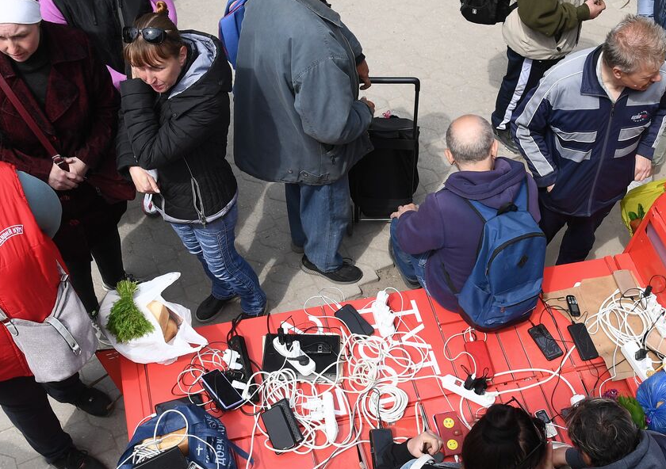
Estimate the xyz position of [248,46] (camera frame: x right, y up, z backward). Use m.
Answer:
(-0.42, 0.95, -3.68)

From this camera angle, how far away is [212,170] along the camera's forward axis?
12.0 feet

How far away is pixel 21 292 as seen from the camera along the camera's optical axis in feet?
9.77

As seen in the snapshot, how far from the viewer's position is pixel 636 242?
3.95 m

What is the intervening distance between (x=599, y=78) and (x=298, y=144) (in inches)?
63.7

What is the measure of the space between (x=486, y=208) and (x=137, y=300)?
1765 mm

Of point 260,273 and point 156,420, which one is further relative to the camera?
point 260,273

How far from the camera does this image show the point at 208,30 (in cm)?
658

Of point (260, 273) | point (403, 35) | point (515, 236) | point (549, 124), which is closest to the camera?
point (515, 236)

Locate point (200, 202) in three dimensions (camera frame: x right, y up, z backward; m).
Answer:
(-0.67, 0.16, -3.68)

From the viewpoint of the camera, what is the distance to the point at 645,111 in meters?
3.58

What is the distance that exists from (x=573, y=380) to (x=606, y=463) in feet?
3.48

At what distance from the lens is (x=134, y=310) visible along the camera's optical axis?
11.4 feet

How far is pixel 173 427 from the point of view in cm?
324

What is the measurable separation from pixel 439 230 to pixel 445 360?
776 millimetres

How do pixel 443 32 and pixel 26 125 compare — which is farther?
pixel 443 32

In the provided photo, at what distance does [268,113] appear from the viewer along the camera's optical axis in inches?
150

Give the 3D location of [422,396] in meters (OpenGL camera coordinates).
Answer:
(0.46, -0.83, -3.48)

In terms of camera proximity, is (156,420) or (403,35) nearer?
(156,420)

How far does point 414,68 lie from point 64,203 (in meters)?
3.46

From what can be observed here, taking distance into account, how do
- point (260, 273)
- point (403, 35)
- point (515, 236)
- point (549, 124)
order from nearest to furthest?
point (515, 236) → point (549, 124) → point (260, 273) → point (403, 35)

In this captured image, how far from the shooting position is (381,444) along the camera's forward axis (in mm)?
3241

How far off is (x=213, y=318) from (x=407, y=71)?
2.93 meters
